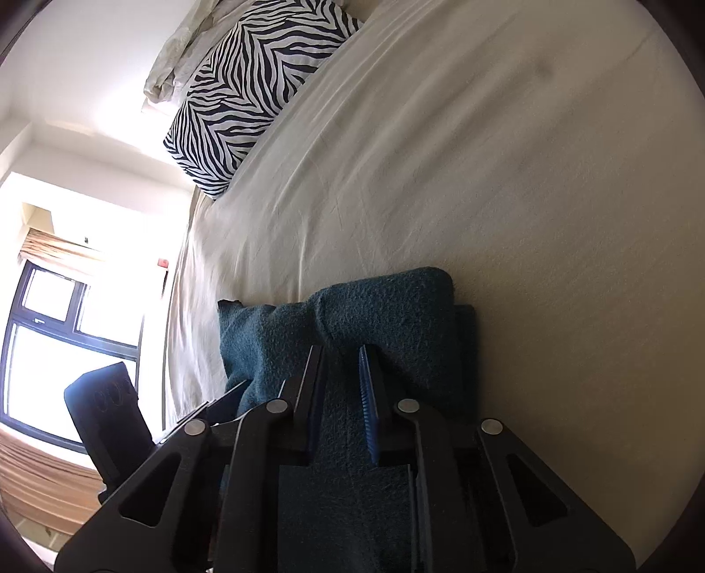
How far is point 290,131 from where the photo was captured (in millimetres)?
329

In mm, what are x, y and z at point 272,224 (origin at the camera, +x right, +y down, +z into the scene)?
(-74, -62, 270)

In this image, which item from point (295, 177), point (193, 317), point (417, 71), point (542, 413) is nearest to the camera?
point (542, 413)

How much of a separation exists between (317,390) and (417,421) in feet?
0.13

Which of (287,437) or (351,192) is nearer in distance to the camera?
(287,437)

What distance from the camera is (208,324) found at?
1.233 feet

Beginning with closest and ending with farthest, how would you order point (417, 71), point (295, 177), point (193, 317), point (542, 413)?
point (542, 413)
point (417, 71)
point (295, 177)
point (193, 317)

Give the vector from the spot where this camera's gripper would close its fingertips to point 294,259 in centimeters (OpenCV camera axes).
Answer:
(-4.2, -5.6, 9.0)

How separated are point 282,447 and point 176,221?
86.96 inches

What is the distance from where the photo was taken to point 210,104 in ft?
1.50

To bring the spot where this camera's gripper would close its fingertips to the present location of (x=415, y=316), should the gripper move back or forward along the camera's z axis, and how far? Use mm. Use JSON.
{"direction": "back", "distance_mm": 26}

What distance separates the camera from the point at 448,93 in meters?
0.13

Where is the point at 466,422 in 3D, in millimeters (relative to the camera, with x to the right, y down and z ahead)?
(47, 53, 87)

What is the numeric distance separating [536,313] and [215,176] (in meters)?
0.71

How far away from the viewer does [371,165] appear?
170 millimetres

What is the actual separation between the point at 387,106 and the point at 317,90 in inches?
8.08

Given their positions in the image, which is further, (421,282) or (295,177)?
(295,177)

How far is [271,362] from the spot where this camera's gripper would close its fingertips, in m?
0.05

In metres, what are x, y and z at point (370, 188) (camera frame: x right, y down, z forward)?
(0.017, -0.061, 0.165)

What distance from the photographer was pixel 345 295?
0.14m

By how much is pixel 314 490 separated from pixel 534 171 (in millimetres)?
187

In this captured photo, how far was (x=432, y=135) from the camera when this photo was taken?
133mm

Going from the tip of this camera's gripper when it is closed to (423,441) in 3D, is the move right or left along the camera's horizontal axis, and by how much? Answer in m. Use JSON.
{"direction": "right", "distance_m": 0.020}

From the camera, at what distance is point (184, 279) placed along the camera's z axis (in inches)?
26.72

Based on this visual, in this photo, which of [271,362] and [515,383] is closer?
[515,383]

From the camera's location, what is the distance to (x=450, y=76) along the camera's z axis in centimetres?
12.6

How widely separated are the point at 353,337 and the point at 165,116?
76.22 inches
